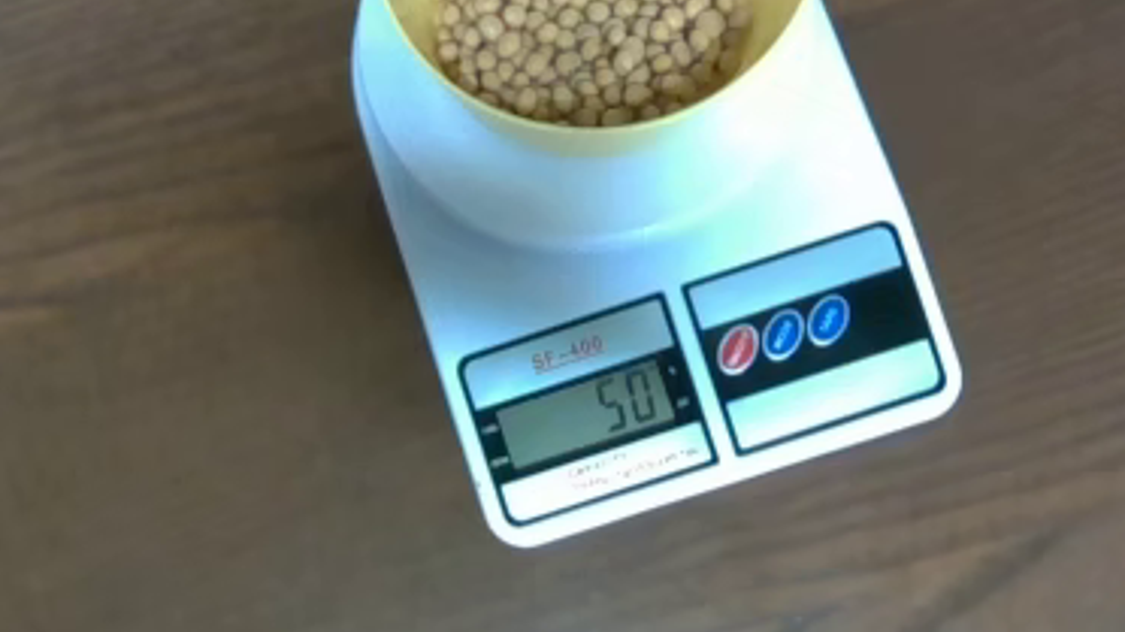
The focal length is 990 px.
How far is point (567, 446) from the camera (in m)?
0.30
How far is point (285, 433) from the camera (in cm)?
33.2
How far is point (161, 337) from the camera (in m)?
0.34
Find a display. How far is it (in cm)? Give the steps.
Pixel: (600, 409)
Endpoints: (505, 442), (663, 390)
Span in pixels = sqrt((663 - 505)**2 + (442 - 390)**2) = 166 px
Real span ~ 5.1 cm
Depth = focal length * real span / span in pixels = 990 * 5.1 / 166 = 30.4 cm
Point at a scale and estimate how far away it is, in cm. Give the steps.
Pixel: (681, 303)
Endpoints: (410, 275), (871, 129)
Span in pixels = sqrt((871 - 410)**2 + (275 - 129)**2) = 484 px
Real span ~ 15.0 cm
Depth = focal length * real span / span in pixels = 990 * 15.0 / 484 = 30.7 cm
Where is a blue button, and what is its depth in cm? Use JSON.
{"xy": [836, 312], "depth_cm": 30.0}
